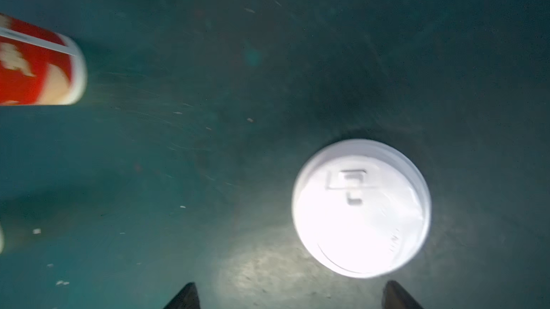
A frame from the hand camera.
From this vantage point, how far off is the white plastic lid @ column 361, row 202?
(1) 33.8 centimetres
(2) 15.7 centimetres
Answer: 2
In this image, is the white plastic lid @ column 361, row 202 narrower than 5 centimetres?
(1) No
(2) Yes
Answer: 1
